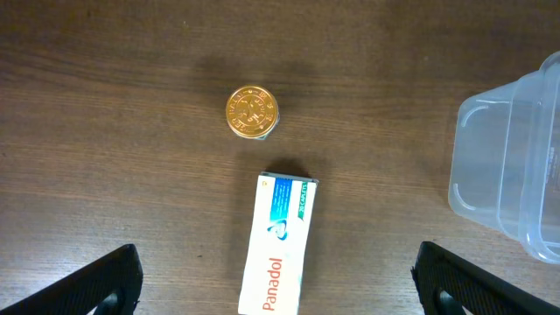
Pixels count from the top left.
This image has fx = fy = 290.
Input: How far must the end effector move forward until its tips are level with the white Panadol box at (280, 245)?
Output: ~106 millimeters.
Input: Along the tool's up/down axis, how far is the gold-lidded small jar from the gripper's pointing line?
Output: Up 10 millimeters.
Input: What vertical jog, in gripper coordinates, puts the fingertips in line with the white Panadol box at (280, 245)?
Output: Down 93 millimeters.
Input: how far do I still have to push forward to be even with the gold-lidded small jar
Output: ~136 millimeters.
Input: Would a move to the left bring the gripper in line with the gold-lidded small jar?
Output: Yes.
